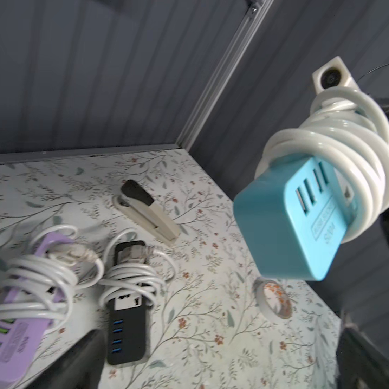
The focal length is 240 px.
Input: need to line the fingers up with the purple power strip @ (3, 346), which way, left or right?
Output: left
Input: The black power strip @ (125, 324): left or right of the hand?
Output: left
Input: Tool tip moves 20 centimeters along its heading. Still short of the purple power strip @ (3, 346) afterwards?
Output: no
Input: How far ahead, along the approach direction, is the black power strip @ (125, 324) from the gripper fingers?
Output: 148 millimeters
